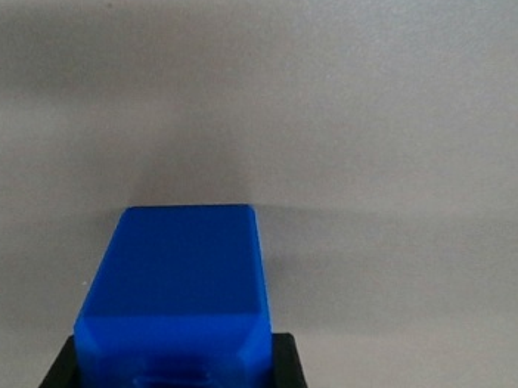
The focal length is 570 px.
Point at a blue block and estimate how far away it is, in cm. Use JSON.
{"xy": [173, 329], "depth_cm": 12.7}
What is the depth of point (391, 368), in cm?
21.7
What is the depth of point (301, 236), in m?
0.201
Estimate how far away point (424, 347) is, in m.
0.214
